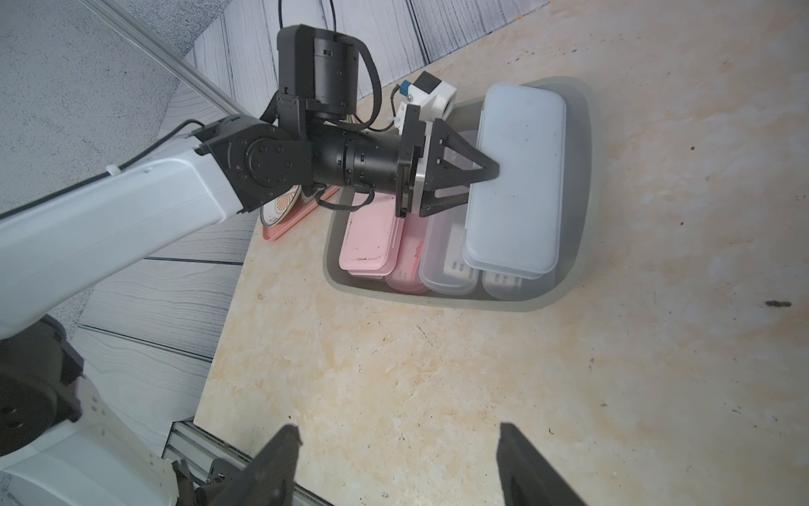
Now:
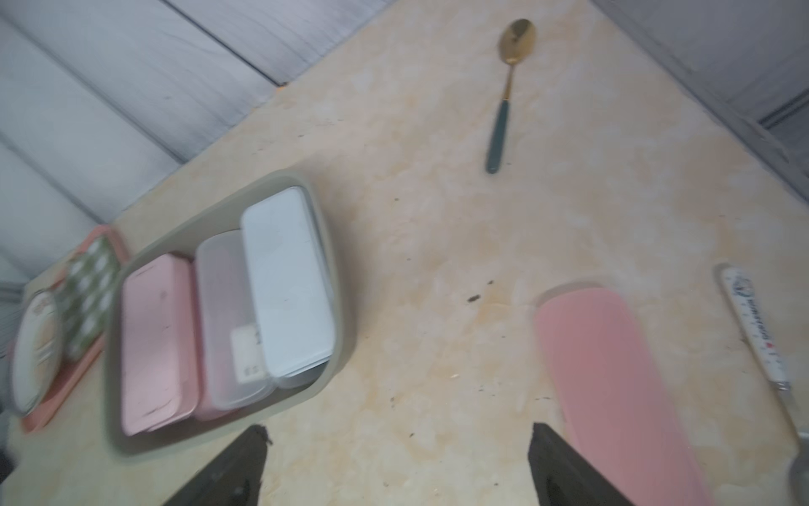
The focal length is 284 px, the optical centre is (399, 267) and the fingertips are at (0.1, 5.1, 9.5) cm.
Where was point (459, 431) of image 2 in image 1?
[675, 435]
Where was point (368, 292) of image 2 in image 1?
[603, 241]
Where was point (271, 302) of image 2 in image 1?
[493, 190]
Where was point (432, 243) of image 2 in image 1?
[730, 215]
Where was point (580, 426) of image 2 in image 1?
out of view
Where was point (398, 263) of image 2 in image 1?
[663, 223]
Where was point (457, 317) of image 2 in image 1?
[734, 315]
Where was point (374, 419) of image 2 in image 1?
[561, 368]
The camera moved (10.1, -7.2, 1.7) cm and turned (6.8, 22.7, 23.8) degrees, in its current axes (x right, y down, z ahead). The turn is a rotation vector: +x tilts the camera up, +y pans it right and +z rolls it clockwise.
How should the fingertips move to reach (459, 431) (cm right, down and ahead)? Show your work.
Match in image 1: (675, 435)
Lens distortion: small
With the camera's turn undone = (675, 435) rotated by (-6.8, -22.7, -23.8) degrees = (556, 349)
Shift in x = 556 - 459 = 97 px
Pixels from centre = 556 - 399 = 157 px
Depth = (focal length * move right - pixels from centre * move ahead) / shift = (284 * 10.1 - 157 * 1.7) / 97 = (2868.4 - 266.9) / 97 = 2601.5 / 97 = 26.8 cm
Right of the camera ≈ 5.7 cm
Down from the camera ≈ 14.4 cm
Offset = (right, down, depth) - fingertips = (5.7, 14.4, 26.8) - (0.1, 5.1, 9.5) = (5.6, 9.3, 17.3) cm
Would the fingertips close on that exact spot? no
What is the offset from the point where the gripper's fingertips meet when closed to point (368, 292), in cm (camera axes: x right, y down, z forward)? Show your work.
Match in image 1: (603, 241)
Lens distortion: small
With the camera's turn undone = (603, 241) rotated by (-6.8, -22.7, -23.8) degrees = (450, 230)
Shift in x = 450 - 368 = 82 px
Pixels from centre = 450 - 399 = 51 px
Depth = (focal length * move right - pixels from centre * move ahead) / shift = (284 * 10.1 - 51 * 1.7) / 82 = (2868.4 - 86.7) / 82 = 2781.7 / 82 = 33.9 cm
Right of the camera ≈ -3.6 cm
Down from the camera ≈ 2.8 cm
Offset = (right, down, depth) - fingertips = (-3.6, 2.8, 33.9) - (0.1, 5.1, 9.5) = (-3.7, -2.3, 24.4) cm
Would the fingertips close on that exact spot? no
